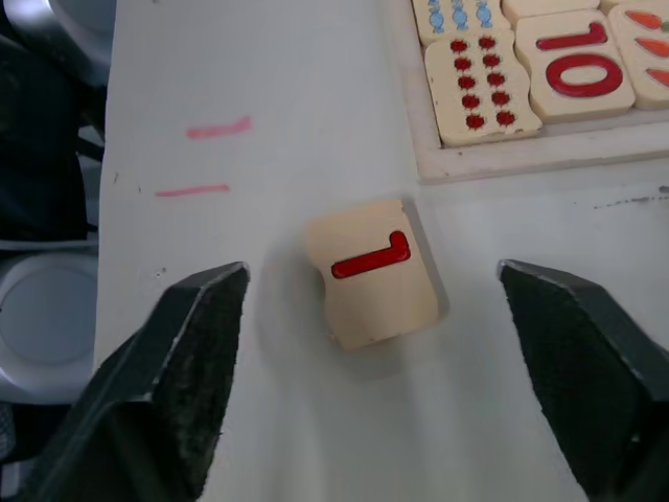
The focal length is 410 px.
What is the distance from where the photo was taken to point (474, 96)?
12.2 centimetres

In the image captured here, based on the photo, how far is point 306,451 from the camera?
100 mm

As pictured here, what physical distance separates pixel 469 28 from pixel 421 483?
0.13 m

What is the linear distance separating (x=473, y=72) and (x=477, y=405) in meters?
0.10

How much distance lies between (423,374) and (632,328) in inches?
1.90

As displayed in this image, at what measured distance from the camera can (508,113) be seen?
0.12 meters

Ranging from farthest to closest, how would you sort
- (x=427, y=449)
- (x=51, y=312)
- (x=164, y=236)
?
(x=51, y=312) > (x=164, y=236) > (x=427, y=449)

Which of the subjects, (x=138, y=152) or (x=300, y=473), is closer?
(x=300, y=473)

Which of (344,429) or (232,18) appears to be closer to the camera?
(344,429)

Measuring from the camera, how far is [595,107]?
0.383ft

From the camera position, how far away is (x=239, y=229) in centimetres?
11.9

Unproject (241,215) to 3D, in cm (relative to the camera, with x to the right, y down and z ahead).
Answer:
(-2.7, -1.0, 12.1)

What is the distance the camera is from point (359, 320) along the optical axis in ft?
0.35

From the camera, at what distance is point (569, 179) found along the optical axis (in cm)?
11.4

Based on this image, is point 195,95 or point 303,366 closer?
point 303,366

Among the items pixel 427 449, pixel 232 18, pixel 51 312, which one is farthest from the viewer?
pixel 51 312

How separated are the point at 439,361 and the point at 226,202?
74mm

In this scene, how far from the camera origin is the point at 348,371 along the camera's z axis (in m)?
0.10

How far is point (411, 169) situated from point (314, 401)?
69 millimetres

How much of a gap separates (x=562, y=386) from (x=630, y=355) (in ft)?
0.06

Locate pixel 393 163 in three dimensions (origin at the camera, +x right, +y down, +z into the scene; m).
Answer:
(0.017, -0.025, 0.121)

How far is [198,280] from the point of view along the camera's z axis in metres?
0.09

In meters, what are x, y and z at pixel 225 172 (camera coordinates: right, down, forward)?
(-0.034, -0.024, 0.126)
